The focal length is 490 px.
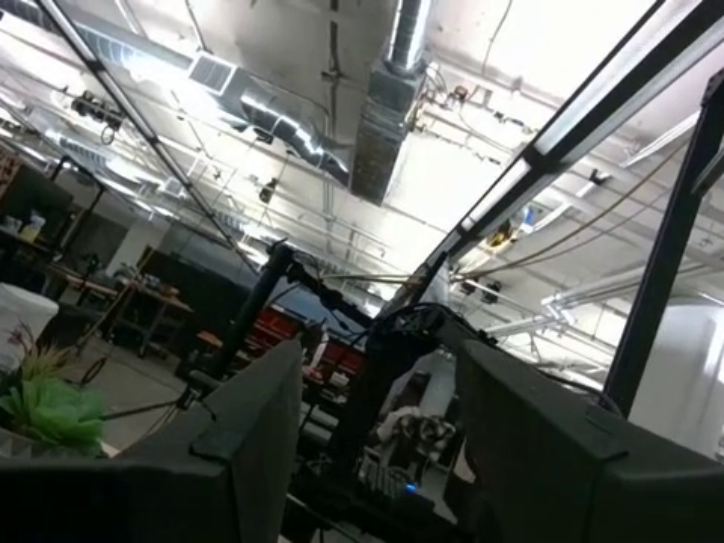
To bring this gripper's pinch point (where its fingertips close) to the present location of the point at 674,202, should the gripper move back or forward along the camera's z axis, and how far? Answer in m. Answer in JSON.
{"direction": "forward", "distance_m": 0.711}

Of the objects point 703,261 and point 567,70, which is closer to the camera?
point 567,70

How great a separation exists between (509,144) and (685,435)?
2.443 metres

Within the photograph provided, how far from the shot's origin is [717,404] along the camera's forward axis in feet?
11.897

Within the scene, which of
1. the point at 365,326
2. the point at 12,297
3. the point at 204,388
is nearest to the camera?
the point at 204,388

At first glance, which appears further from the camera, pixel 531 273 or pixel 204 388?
pixel 531 273

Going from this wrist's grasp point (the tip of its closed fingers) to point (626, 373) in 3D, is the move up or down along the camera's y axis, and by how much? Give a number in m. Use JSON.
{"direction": "down", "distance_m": 0.134}

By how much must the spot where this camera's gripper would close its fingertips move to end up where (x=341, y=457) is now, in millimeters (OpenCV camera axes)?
(-35, 254, 606)

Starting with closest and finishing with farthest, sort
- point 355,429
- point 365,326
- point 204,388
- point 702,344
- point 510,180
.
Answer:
point 355,429
point 204,388
point 365,326
point 510,180
point 702,344

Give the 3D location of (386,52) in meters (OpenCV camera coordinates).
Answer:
(0.134, -1.213, 2.715)

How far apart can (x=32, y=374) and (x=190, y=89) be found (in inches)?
152.91

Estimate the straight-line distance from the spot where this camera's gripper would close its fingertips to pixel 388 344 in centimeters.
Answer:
64.6

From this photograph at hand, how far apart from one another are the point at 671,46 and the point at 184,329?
15.953 feet

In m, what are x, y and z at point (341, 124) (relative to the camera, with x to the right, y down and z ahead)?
(-0.173, -1.215, 4.048)

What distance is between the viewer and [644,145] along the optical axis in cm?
295.3

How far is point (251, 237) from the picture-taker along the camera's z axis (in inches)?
220.24

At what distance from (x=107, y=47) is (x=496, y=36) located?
2924mm

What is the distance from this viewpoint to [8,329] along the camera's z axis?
325.5cm

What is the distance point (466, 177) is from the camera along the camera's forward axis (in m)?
3.769

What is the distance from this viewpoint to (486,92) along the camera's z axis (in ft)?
9.910

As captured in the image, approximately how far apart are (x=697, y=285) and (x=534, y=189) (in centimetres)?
221.2

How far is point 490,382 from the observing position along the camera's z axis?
0.088 metres

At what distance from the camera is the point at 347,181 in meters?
4.216

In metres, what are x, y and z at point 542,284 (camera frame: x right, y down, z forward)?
(1.829, 0.132, 5.071)

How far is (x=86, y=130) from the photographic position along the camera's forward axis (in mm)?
5047

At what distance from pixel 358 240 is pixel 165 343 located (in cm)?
244.6

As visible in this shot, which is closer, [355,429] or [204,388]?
[355,429]
